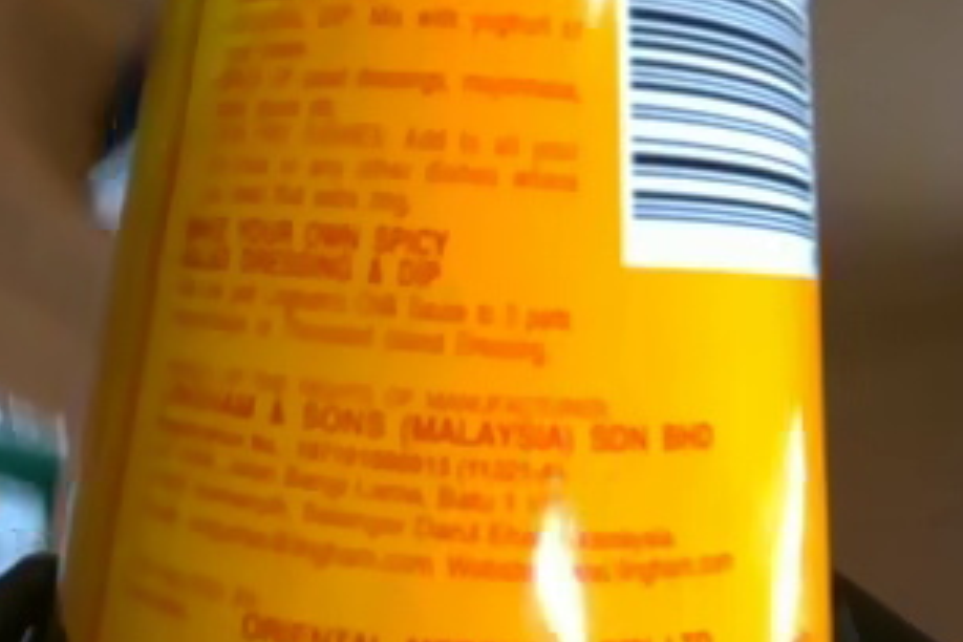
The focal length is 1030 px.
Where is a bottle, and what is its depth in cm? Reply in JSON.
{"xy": [483, 215], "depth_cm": 6.7}
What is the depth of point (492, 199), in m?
0.067
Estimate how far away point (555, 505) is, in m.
0.064
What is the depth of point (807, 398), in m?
0.077
